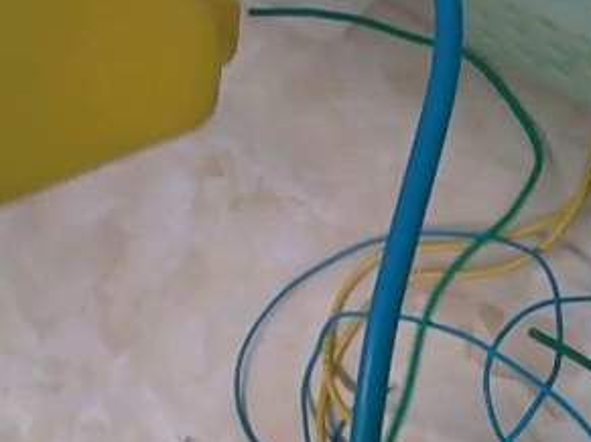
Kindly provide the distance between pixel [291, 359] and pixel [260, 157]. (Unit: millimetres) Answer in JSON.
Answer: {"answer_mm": 85}
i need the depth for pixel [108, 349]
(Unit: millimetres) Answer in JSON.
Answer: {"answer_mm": 323}
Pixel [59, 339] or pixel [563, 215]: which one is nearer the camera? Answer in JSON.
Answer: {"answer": "pixel [563, 215]"}
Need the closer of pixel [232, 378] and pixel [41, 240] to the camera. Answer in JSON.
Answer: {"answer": "pixel [232, 378]"}
